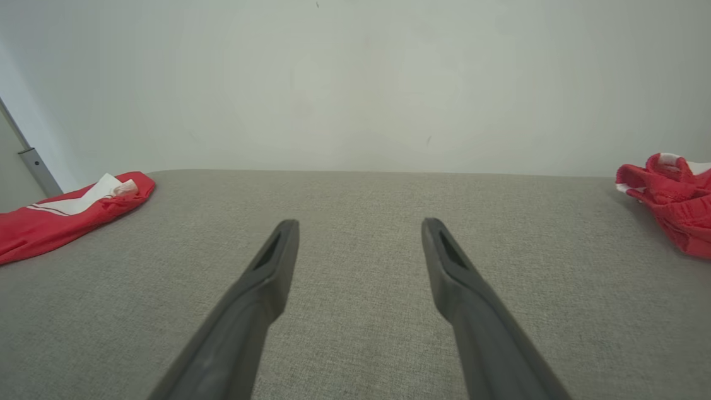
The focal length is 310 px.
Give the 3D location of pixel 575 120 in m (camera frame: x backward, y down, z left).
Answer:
(-0.460, -0.124, -0.340)

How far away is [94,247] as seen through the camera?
0.359 metres

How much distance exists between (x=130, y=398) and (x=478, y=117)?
54.4 cm

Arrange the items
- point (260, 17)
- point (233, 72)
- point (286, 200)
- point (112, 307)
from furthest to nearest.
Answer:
point (233, 72) > point (260, 17) > point (286, 200) > point (112, 307)

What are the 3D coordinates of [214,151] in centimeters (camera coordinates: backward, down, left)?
(-73.7, -11.3, 32.8)

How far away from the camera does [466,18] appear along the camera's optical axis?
45.7cm

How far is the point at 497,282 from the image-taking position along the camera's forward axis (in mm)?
224

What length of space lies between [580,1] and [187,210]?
59.0 centimetres

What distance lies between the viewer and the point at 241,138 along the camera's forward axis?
69.4 centimetres

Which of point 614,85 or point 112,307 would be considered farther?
point 614,85

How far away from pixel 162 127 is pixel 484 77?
2.363 feet

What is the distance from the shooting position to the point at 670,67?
389 millimetres

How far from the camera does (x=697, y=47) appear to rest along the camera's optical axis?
369 mm

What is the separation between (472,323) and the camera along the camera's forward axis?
0.069m

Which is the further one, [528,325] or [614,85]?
[614,85]

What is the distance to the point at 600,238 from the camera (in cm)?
24.8

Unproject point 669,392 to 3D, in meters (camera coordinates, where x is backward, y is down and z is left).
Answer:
(-0.142, 0.103, -0.169)

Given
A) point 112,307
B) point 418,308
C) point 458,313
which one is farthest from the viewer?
point 112,307

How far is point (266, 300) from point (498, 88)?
51.1 cm

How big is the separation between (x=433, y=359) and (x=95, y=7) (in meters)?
0.934

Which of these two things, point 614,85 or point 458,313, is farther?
point 614,85

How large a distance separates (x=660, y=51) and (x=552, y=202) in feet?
0.984

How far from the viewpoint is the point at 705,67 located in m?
0.374
